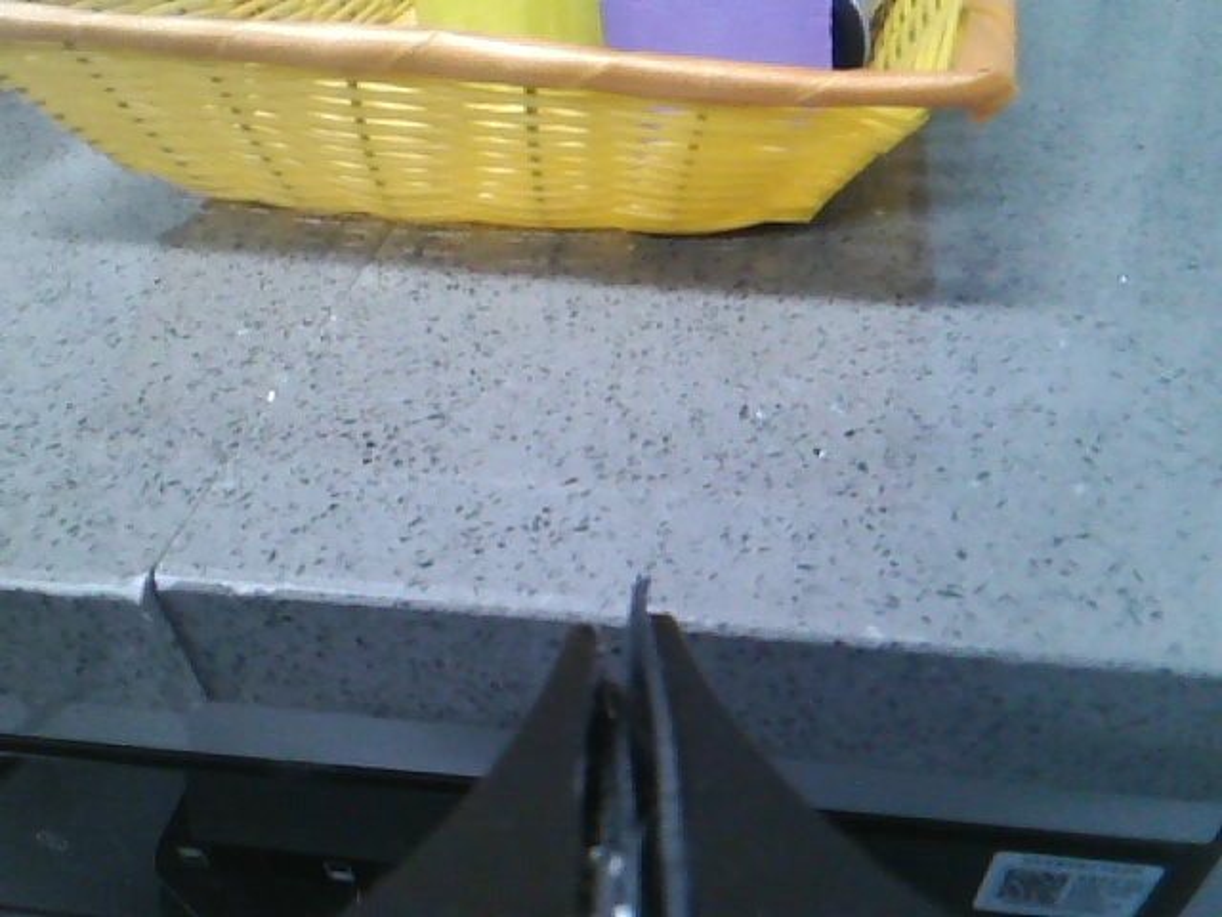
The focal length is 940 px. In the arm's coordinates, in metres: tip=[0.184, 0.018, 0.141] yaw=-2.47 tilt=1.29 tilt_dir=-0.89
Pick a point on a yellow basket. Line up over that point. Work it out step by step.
Yellow basket: pixel (478, 136)
Going straight down, the gripper lands at: (642, 853)
Offset right in the image ≈ -0.034 m
Offset up in the image ≈ 0.164 m
Image right, in the arm's axes = (cos(yaw), sin(yaw)) = (cos(-2.47), sin(-2.47)) = (-0.783, -0.622)
Image up, in the arm's axes = (-sin(yaw), cos(yaw)) = (0.622, -0.783)
Move = offset right * image right + offset up * image up = -0.034 * (-0.783, -0.622) + 0.164 * (0.622, -0.783) = (0.129, -0.107) m
Target = tip + move = (0.184, 0.018) + (0.129, -0.107) = (0.313, -0.089) m
Length of the move = sqrt(0.129^2 + (-0.107)^2) = 0.168 m
Lined up before the move (within 0.02 m)? 0.168 >= 0.02, so no
